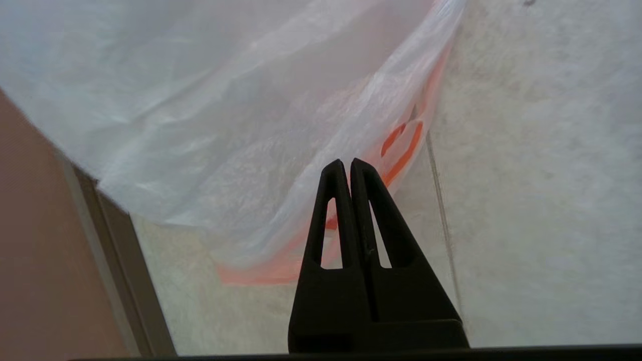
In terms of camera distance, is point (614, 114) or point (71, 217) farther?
point (71, 217)

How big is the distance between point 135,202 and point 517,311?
11.00 inches

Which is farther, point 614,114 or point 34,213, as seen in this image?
point 34,213

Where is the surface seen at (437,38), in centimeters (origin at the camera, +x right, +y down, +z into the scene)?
(6.1, -7.8, 17.3)

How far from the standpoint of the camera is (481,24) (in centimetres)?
21.2

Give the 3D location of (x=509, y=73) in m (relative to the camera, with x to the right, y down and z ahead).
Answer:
(0.124, -0.073, 0.214)

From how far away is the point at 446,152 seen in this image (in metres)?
0.235

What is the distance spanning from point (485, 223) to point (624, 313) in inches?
4.40

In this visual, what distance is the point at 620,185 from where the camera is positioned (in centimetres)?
21.2

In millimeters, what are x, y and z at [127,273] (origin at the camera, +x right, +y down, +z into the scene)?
(-197, 89, 327)

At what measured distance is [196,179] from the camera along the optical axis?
7.49 inches

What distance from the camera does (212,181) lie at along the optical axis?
19.2 centimetres

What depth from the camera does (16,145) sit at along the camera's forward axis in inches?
10.36

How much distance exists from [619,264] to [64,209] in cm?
44.1

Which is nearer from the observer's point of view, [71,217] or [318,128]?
[318,128]

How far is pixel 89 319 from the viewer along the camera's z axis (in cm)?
29.7

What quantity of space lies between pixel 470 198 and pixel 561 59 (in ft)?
0.344

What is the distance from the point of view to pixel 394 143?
19.8 centimetres

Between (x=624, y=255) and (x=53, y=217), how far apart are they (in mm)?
444

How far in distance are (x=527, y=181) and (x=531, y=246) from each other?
0.048 meters

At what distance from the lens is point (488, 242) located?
24.2 centimetres
